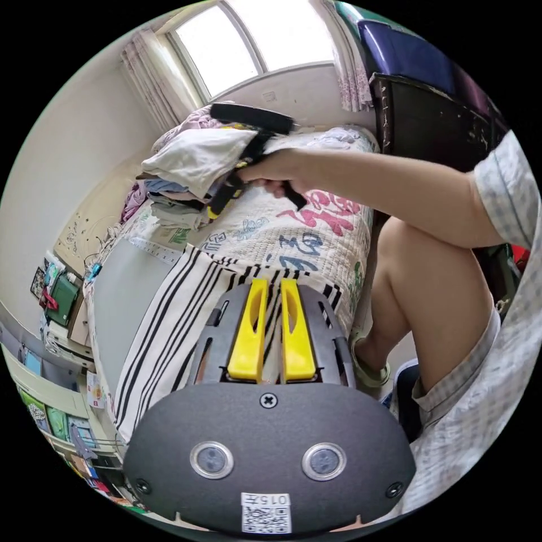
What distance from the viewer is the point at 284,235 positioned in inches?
16.10

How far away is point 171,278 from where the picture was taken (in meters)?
0.398

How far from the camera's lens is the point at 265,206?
0.520m

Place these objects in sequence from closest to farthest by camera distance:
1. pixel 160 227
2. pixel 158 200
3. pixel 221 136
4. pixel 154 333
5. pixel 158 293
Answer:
pixel 154 333
pixel 158 293
pixel 221 136
pixel 158 200
pixel 160 227

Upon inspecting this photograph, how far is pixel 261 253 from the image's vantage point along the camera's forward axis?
15.99 inches

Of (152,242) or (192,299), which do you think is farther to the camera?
(152,242)

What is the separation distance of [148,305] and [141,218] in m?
1.345

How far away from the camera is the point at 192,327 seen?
301mm

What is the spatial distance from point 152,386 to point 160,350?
0.094 metres

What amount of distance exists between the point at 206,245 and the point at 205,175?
24.6cm

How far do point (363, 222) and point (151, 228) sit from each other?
3.838 feet

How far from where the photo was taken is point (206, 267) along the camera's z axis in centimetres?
37.7

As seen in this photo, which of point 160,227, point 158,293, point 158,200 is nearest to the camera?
point 158,293

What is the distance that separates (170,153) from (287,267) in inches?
26.62

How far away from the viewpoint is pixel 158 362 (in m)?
0.285

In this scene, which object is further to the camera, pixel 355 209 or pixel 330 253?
pixel 355 209

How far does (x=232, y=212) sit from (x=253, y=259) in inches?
11.14

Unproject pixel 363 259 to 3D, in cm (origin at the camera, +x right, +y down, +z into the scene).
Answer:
(24.8, -4.5, 38.8)

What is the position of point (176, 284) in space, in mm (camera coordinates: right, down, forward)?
(-258, 23, 382)

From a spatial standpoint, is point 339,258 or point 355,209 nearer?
point 339,258

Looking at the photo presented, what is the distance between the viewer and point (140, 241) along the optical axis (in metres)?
0.796

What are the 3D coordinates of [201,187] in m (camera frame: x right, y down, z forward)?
(-0.245, -0.304, 0.466)

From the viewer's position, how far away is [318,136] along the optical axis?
2.602 ft
